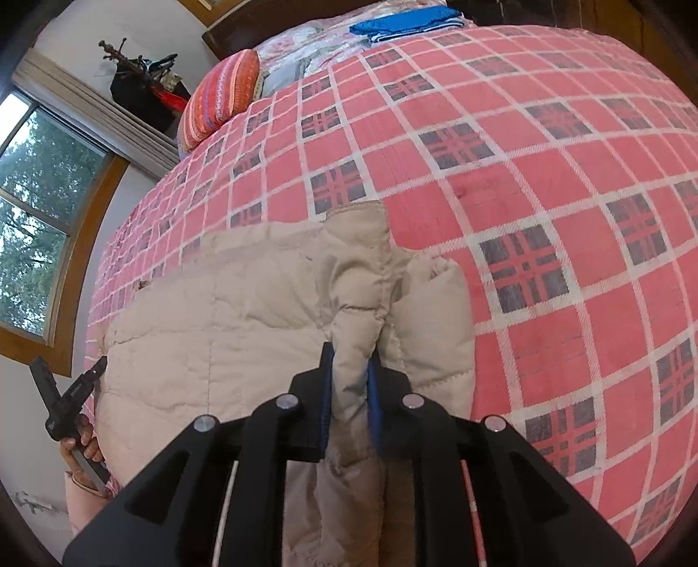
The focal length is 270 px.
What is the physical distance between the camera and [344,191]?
176mm

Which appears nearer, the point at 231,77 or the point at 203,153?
the point at 203,153

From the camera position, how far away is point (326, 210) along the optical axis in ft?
0.578

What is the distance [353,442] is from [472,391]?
5.6 centimetres

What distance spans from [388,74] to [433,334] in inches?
9.96

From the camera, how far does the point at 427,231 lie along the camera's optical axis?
141mm

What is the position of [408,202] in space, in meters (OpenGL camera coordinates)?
(0.034, 0.050, -0.152)

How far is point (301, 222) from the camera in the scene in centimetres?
18.2

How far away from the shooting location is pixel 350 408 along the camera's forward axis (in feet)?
0.316

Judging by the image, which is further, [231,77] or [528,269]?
[231,77]

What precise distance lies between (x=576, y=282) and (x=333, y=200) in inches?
6.21

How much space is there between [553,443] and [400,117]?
235 mm

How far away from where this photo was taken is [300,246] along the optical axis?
0.556 ft

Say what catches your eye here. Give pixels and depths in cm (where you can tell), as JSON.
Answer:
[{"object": "bedspread", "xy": [523, 175], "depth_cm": 12.5}, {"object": "jacket", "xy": [227, 314]}]

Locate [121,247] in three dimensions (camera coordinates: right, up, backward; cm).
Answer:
(-53.1, 9.0, -44.7)

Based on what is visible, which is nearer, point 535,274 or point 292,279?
point 535,274

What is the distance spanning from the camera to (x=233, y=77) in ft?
2.650

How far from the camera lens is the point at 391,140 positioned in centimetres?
17.4
